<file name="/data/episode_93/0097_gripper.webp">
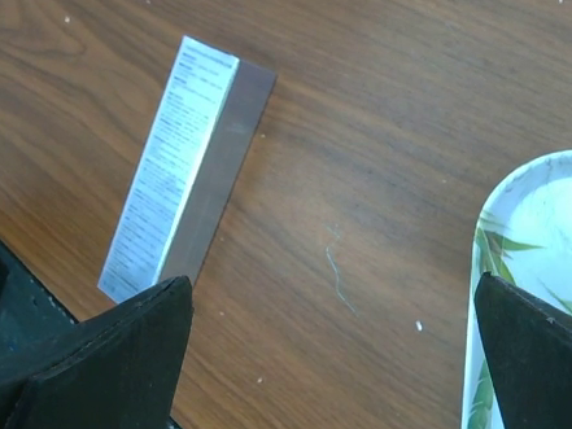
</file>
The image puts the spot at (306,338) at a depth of 11.8 inches.
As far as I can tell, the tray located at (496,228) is 9.2 inches from the camera.
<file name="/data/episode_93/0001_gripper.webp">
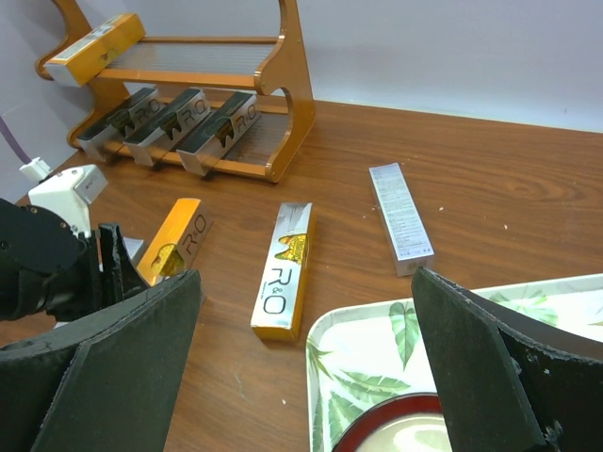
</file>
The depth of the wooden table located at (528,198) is 20.0 inches.
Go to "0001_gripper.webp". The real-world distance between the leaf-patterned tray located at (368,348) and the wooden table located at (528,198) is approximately 12.2 inches.
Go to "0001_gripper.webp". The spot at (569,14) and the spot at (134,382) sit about 26.2 inches from each other.
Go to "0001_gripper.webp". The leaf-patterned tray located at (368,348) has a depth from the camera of 16.1 inches.
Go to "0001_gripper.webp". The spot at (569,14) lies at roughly 19.8 inches from the camera.
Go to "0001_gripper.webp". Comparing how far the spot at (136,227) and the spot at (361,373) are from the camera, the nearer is the spot at (361,373).
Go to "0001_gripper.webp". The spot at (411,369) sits 15.3 inches from the camera.
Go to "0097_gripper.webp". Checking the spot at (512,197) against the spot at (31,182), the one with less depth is the spot at (512,197).
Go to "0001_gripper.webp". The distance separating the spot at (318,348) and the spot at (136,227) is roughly 14.8 inches.
